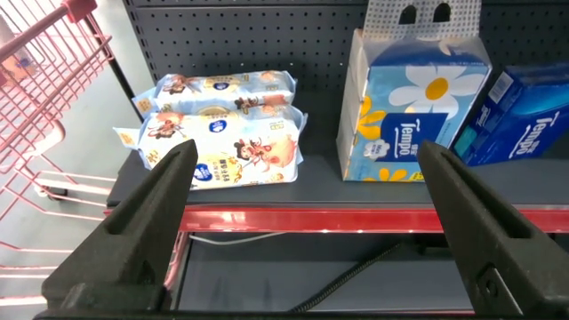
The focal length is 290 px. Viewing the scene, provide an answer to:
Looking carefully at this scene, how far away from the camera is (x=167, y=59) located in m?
0.584

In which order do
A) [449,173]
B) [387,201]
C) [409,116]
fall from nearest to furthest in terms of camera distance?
[449,173] → [409,116] → [387,201]

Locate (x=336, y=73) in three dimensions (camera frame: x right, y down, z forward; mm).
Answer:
(106, -176, 592)

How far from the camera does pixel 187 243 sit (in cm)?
82.8

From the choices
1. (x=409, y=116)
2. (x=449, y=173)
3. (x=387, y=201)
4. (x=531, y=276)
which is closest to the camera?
(x=531, y=276)

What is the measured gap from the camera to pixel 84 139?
1195 mm

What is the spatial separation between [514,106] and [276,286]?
0.627m

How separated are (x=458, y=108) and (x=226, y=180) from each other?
1.037ft

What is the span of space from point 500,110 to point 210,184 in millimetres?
425

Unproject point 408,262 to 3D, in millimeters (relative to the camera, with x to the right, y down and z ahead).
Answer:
(335, 276, 787)

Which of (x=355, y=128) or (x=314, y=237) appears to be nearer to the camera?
(x=355, y=128)

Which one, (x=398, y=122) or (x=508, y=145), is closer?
(x=398, y=122)

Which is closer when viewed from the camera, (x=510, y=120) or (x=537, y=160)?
(x=510, y=120)

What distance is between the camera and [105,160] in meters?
1.133

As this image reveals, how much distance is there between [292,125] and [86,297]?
34.6cm

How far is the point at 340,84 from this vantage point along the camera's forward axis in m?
0.609

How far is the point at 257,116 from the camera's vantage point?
0.403 metres

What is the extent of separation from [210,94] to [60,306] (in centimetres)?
41.4

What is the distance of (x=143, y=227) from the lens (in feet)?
0.260

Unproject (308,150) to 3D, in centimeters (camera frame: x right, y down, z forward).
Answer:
(4.1, -1.6, 50.6)

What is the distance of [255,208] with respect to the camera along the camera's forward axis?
43.2cm

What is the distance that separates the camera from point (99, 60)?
495mm

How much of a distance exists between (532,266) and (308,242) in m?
0.785
